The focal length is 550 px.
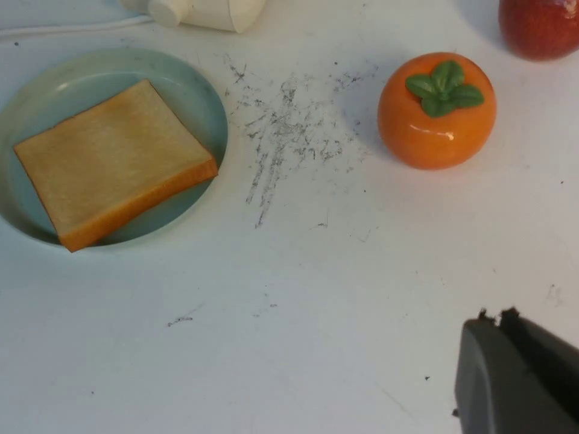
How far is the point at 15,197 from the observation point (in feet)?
1.367

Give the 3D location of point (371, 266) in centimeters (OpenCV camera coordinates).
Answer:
(5.8, 3.5, 38.8)

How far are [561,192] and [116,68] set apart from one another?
0.379m

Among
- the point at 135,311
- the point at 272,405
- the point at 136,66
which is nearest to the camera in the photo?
the point at 272,405

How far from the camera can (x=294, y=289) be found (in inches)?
14.96

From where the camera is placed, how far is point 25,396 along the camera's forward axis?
347 mm

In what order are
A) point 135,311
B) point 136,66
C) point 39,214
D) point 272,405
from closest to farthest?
point 272,405
point 135,311
point 39,214
point 136,66

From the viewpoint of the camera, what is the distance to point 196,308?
37.4 centimetres

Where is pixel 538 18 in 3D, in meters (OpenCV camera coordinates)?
(0.193, -0.153, 0.431)

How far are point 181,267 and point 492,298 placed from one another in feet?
0.709

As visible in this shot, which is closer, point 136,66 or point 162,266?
point 162,266

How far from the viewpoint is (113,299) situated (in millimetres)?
379

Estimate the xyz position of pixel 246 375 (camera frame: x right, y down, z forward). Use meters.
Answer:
(-0.028, 0.102, 0.350)

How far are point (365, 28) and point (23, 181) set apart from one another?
1.064ft

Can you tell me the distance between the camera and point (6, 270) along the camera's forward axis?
15.39 inches

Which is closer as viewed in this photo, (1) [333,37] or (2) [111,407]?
(2) [111,407]

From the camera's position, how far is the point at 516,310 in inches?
14.54

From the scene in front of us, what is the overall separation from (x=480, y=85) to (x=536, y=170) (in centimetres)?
8.6

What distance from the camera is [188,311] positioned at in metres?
0.373

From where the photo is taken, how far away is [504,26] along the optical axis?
462 mm

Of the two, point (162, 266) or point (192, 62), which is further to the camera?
point (192, 62)

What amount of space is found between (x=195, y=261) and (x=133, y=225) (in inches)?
1.99

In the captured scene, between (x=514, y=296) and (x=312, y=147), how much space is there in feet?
0.611
